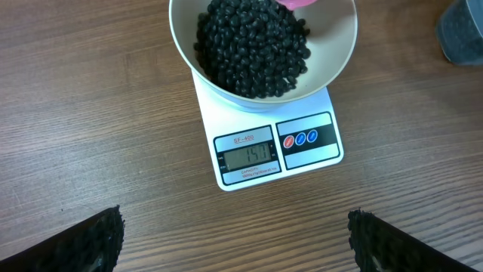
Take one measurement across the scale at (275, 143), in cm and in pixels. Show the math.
Physical span ≈ 15.0 cm
Edge pixels: (206, 133), (331, 104)
Span in the image = √((331 - 206)² + (133 - 104)²) = 128 px
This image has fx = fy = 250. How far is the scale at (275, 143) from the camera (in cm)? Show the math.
Distance from the camera = focal length · physical span / span in the image = 250 · 15.0 / 128 = 29.3 cm
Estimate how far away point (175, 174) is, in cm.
28.5
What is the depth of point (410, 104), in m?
0.32
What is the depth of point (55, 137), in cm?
28.3
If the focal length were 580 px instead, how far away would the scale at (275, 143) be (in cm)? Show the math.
Distance from the camera = focal length · physical span / span in the image = 580 · 15.0 / 128 = 68.0 cm
